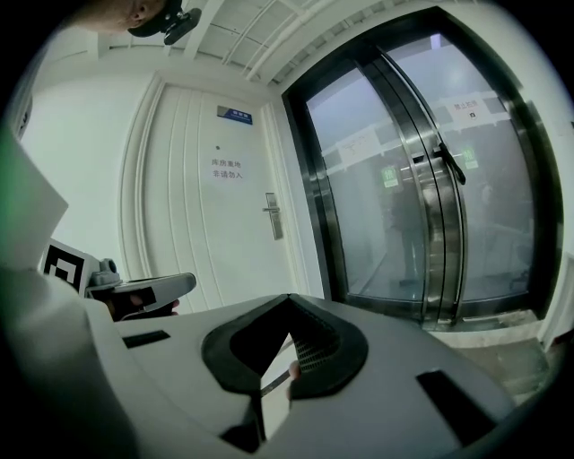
The distance from the camera to the handle located at (273, 216) is 93.4 cm.
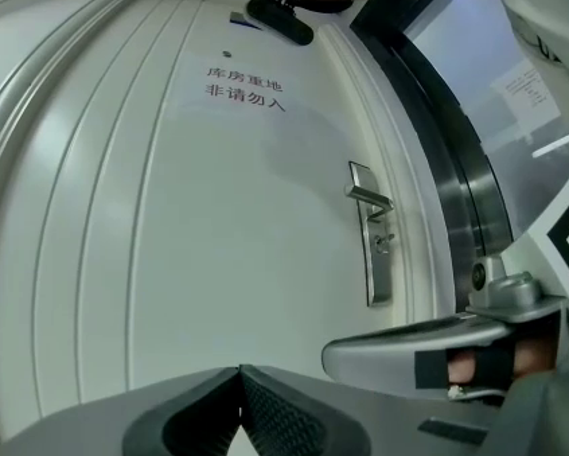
The distance from the camera to the spot at pixel (236, 252) is 30.7 cm.
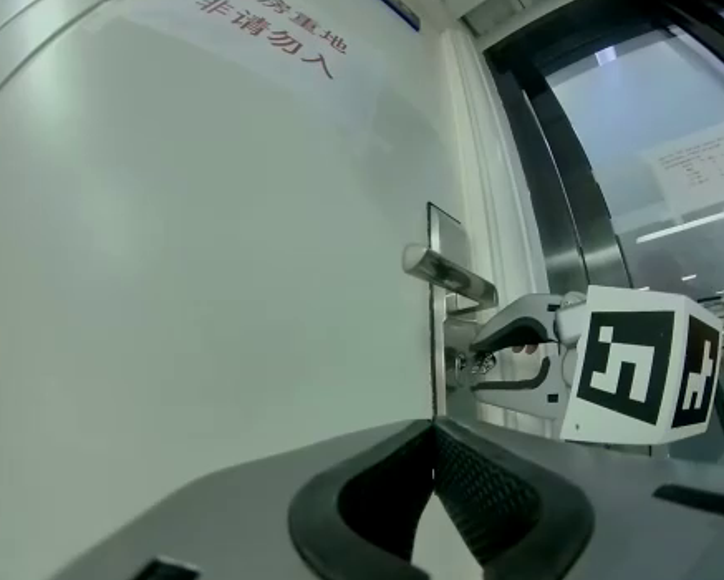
The distance from the camera to the spot at pixel (368, 105) is 28.0 cm.
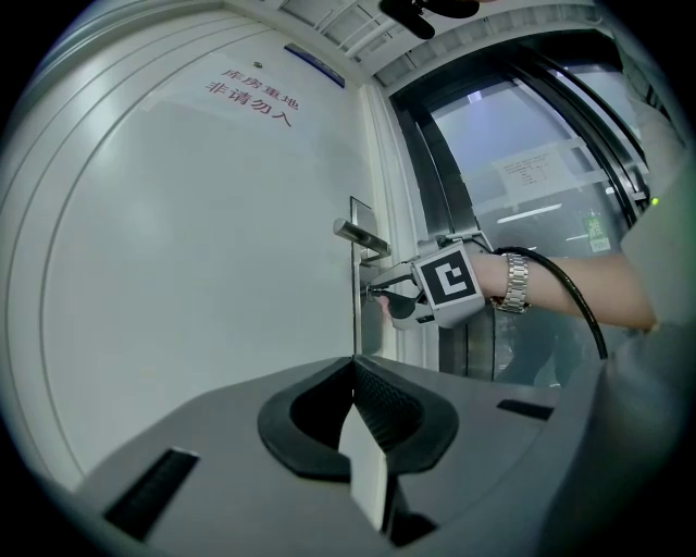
The distance from the camera to the handle located at (360, 232) is 22.7 cm.
